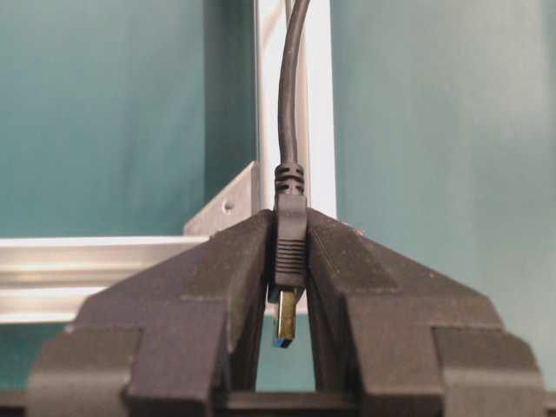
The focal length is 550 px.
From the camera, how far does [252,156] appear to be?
239 mm

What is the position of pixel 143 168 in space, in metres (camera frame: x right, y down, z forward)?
(-0.053, -0.016, 0.234)

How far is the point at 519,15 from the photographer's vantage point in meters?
0.262

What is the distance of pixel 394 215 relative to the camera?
244 millimetres

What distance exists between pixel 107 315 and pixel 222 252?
35mm

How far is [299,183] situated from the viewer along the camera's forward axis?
154 mm

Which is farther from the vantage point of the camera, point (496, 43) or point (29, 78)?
point (496, 43)

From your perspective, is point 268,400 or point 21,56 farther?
point 21,56

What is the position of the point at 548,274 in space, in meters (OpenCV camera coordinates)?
(0.127, 0.031, 0.249)

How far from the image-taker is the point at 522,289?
0.809 ft

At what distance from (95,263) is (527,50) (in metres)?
0.217

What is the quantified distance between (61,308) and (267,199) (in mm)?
86

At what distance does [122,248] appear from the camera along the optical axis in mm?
203

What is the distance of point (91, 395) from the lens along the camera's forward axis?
65 mm

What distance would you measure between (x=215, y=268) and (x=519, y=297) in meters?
0.194

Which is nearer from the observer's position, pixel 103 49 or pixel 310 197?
pixel 310 197

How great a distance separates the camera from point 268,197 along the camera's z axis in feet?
0.696

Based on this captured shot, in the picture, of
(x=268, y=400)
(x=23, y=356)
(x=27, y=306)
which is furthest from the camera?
(x=23, y=356)

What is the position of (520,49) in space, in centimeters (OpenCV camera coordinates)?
(12.0, -7.4, 26.0)

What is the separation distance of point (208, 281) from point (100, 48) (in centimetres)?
17.8

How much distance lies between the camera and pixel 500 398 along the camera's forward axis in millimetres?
64

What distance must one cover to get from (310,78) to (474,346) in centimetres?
15.9

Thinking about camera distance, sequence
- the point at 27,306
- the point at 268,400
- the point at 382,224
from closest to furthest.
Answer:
1. the point at 268,400
2. the point at 27,306
3. the point at 382,224
